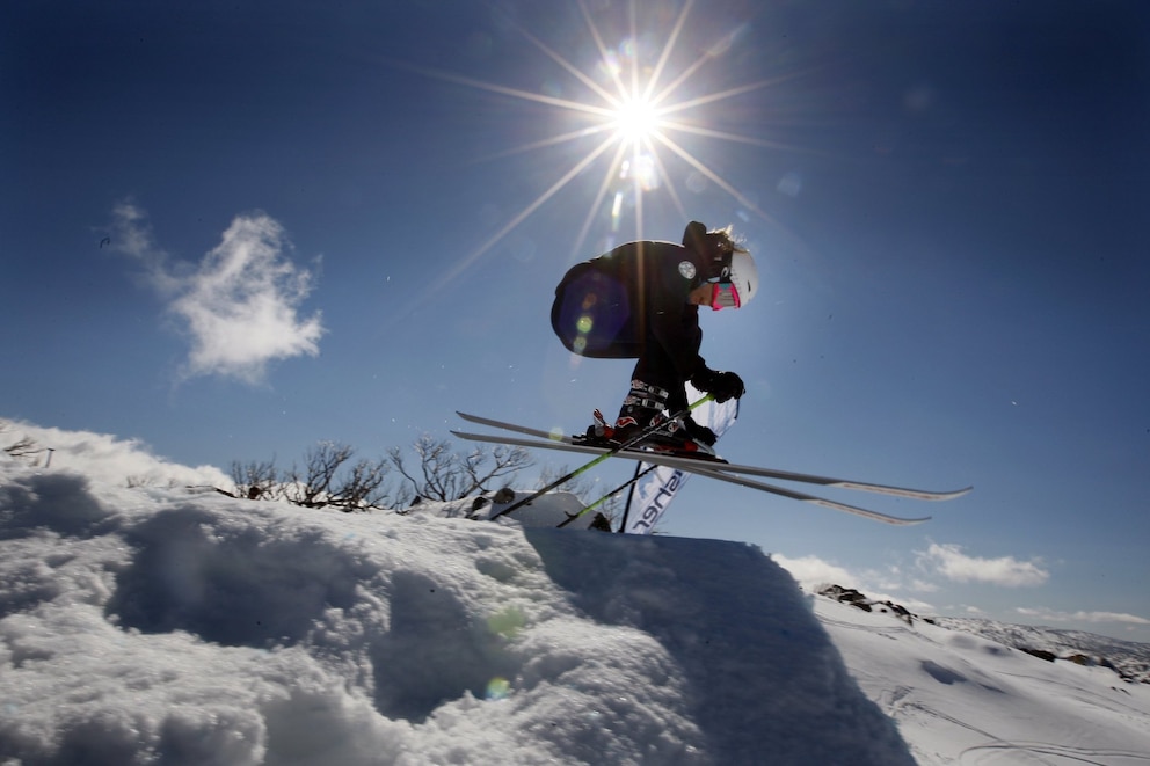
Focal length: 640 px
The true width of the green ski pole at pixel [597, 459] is 1.8cm.
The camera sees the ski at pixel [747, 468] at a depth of 196.4cm.
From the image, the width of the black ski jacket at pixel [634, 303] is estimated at 54.7cm.
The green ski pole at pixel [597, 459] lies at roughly 226.1cm from the camera.
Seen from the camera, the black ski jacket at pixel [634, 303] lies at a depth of 222.1cm.
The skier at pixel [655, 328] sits 212.5cm from the camera.
